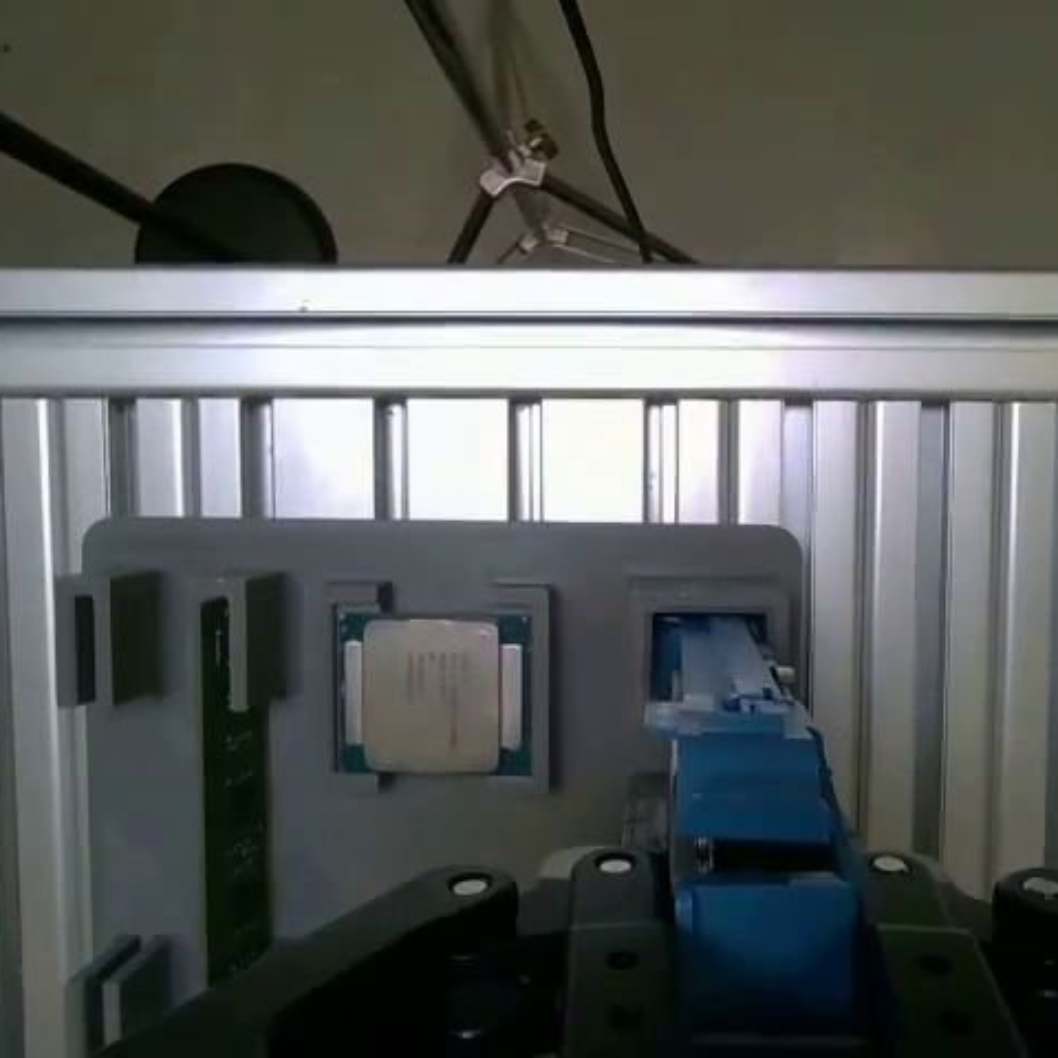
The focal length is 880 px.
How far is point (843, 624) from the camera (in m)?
0.264
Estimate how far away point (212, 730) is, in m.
0.234
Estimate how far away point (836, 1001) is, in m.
0.103
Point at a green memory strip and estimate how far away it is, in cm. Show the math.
Position in the image: (232, 737)
Edges: (204, 792), (268, 791)
Span in pixels = √((268 − 204)² + (792 − 791)²) = 64 px
Actual span ≈ 1.8 cm
Depth = focal length × actual span / span in pixels = 880 × 1.8 / 64 = 24.8 cm
